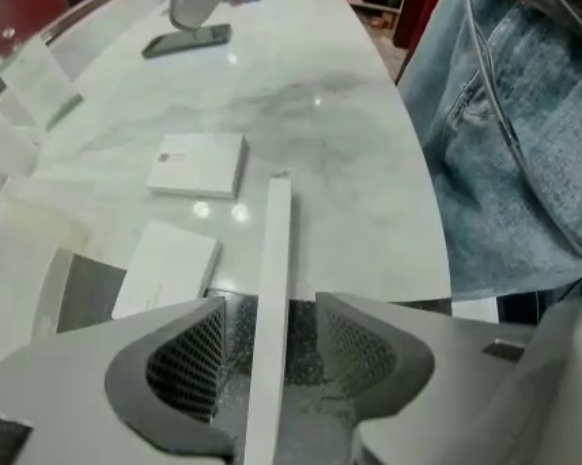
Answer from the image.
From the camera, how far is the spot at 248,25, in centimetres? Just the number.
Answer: 26.1
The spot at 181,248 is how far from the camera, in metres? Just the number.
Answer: 0.137
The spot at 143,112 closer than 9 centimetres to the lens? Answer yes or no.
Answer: no
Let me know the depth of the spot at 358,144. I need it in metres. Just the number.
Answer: 0.178
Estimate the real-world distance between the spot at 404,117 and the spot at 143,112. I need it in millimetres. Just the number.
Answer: 316
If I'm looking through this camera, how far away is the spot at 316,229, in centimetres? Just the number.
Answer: 15.5
